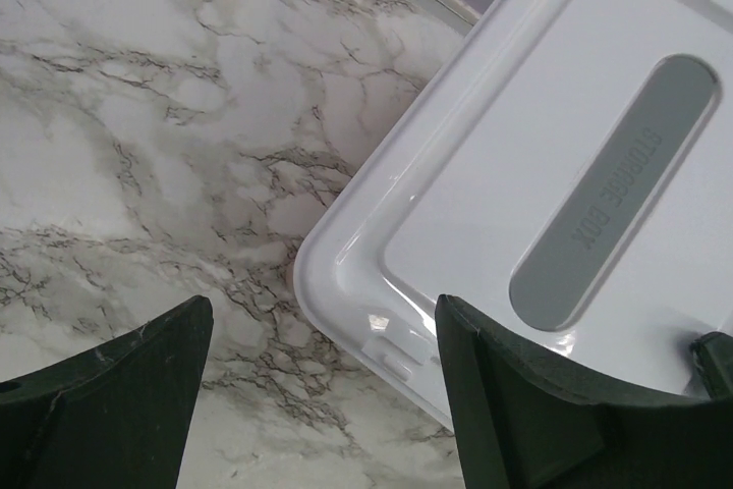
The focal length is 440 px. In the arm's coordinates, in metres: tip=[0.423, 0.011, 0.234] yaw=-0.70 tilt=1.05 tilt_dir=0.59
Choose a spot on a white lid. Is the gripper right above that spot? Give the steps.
White lid: pixel (485, 221)
Going straight down, the gripper lands at: (213, 302)
Gap right in the picture ≈ 0.099 m
Gap up in the picture ≈ 0.041 m
Picture right, in the arm's axes = (cos(yaw), sin(yaw)) = (cos(-0.70), sin(-0.70)) = (0.765, -0.644)
Picture up, in the arm's axes = (-sin(yaw), cos(yaw)) = (0.644, 0.765)
Move = gap right × picture right + gap up × picture up = 0.099 × (0.765, -0.644) + 0.041 × (0.644, 0.765) = (0.102, -0.032) m
Target = tip + move = (0.423, 0.011) + (0.102, -0.032) = (0.525, -0.021) m
Distance to move = √(0.102² + (-0.032)²) = 0.107 m
Lined up (within 0.02 m)? 0.107 ≥ 0.02, so no
